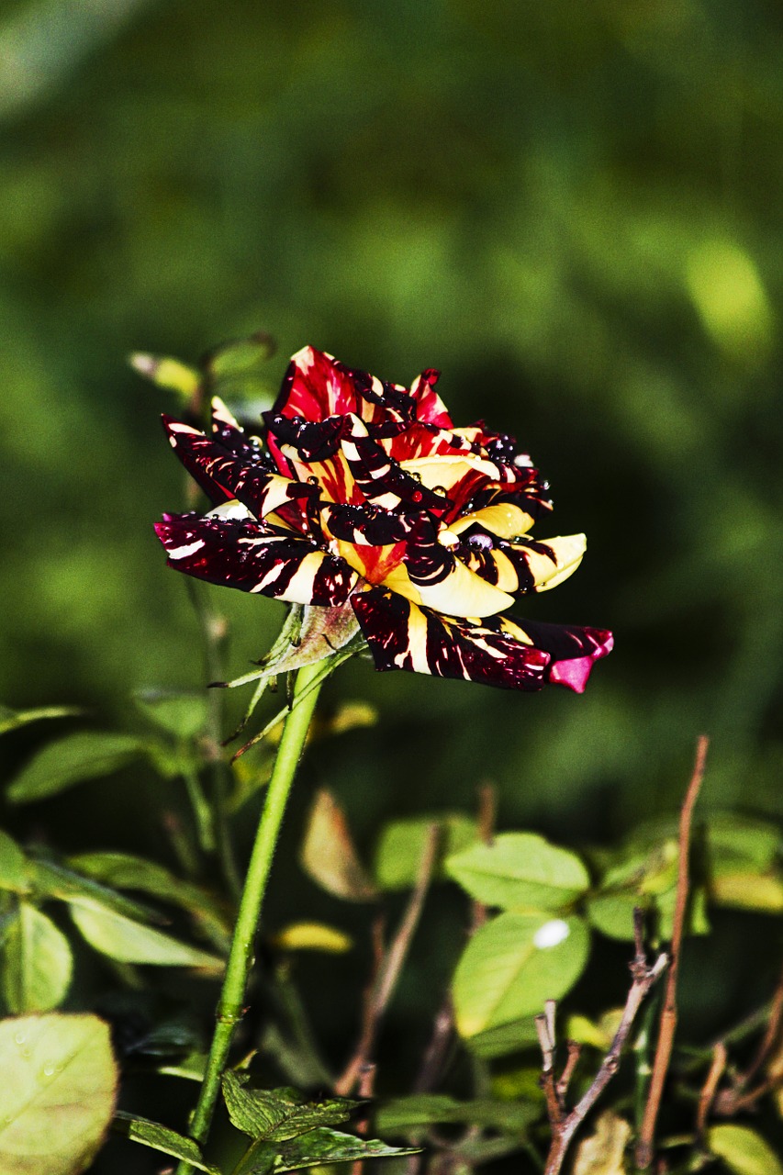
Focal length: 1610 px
From one end to the other, the rose flower @ <385, 527> is roughly 90 mm.
The rose flower @ <385, 527> lies at a distance from the yellow petal @ <452, 592> of about 16 mm.
The yellow petal @ <452, 592> sits 280 mm from the camera.
At full length, the brown stick @ <675, 967> measures close to 85 mm.
